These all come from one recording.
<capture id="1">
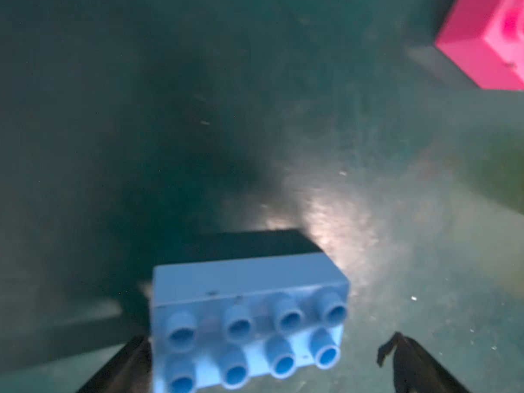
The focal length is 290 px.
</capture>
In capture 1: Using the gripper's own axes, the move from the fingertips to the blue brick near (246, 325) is 0.008 m to the left, 0.017 m up and 0.002 m back.
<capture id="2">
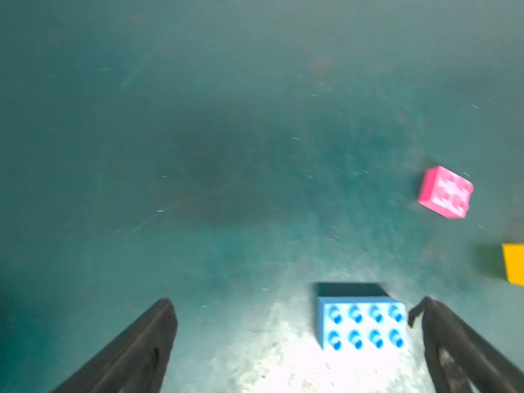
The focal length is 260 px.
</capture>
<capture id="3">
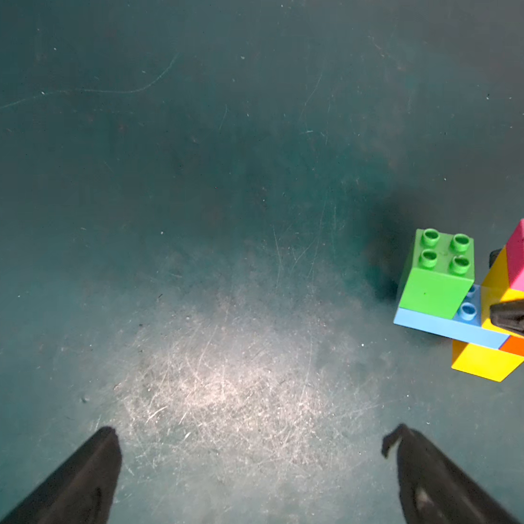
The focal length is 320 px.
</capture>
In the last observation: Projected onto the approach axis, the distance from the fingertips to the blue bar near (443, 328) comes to 0.103 m.
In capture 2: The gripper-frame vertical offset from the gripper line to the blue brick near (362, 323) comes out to 0.089 m down.
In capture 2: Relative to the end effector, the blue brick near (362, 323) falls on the right.
